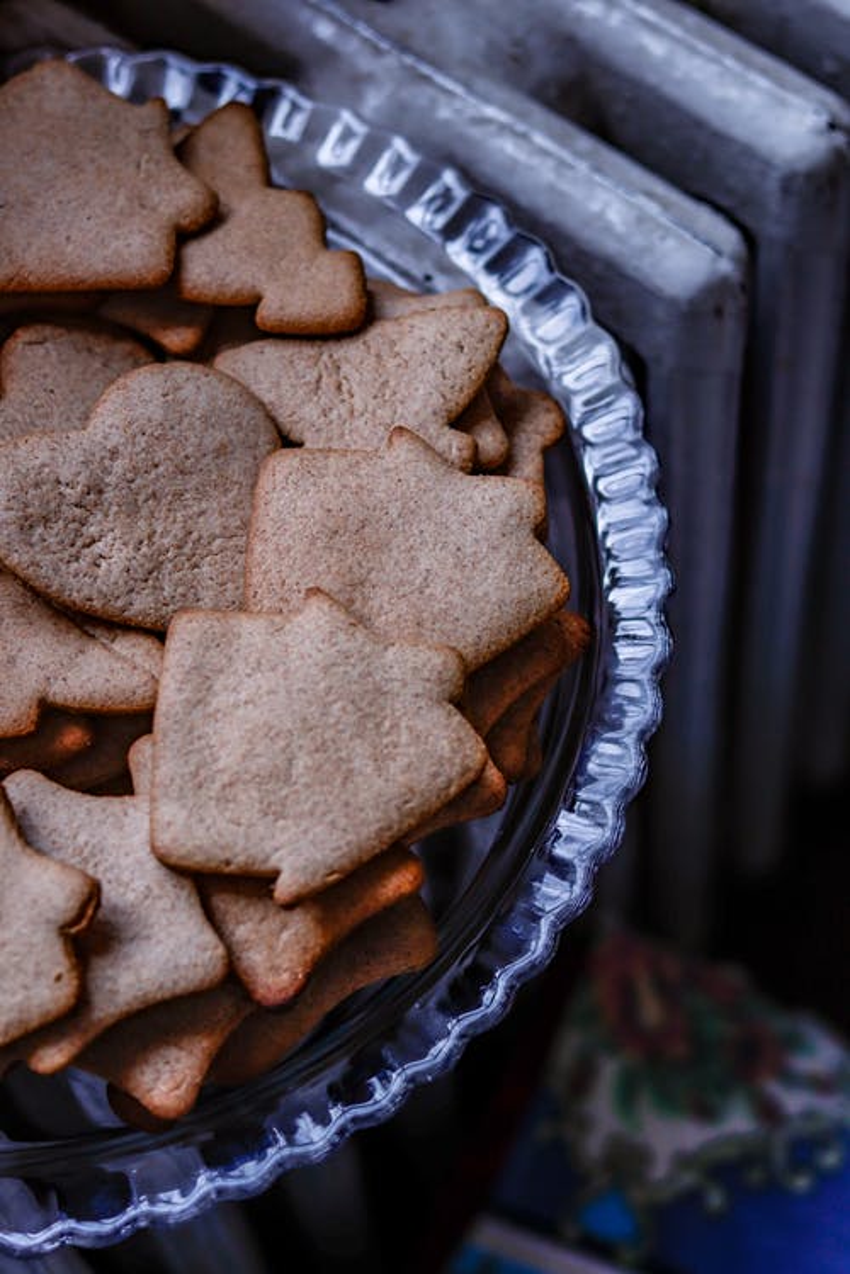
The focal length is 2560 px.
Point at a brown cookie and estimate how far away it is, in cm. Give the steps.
Position in the image: (301, 746)
Edges: (155, 766), (464, 722)
Apparent size = sqrt((464 - 155)^2 + (766 - 722)^2) = 312 px
Actual size ≈ 6.2 cm
Distance from the camera = focal length * actual size / apparent size = 2560 * 6.2 / 312 = 50.9 cm
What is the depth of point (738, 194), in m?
0.613
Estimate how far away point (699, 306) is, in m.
0.593
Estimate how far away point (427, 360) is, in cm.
55.0
